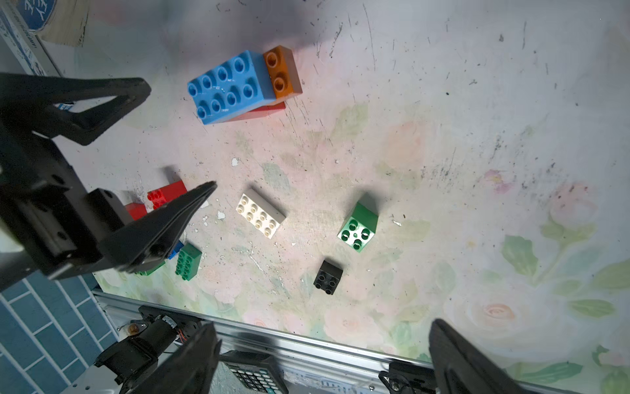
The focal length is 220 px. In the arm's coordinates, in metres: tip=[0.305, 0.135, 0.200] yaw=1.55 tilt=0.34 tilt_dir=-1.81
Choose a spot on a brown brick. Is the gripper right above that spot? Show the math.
Brown brick: at (282, 73)
Where the gripper would land: (371, 187)
Gap right in the picture: about -0.068 m
Gap up in the picture: about 0.104 m
Picture right, in the arm's axes = (cos(yaw), sin(yaw)) = (cos(1.55), sin(1.55)) = (0.021, 1.000)
Picture up, in the arm's axes = (-sin(yaw), cos(yaw)) = (-1.000, 0.021)
Move = gap right * picture right + gap up * picture up = -0.068 * (0.021, 1.000) + 0.104 * (-1.000, 0.021) = (-0.105, -0.066) m
Goal = tip + move = (0.305, 0.135) + (-0.105, -0.066) = (0.200, 0.069) m
Length of the move = sqrt((-0.105)^2 + (-0.066)^2) = 0.124 m
Lined up (within 0.02 m)? 0.124 >= 0.02, so no
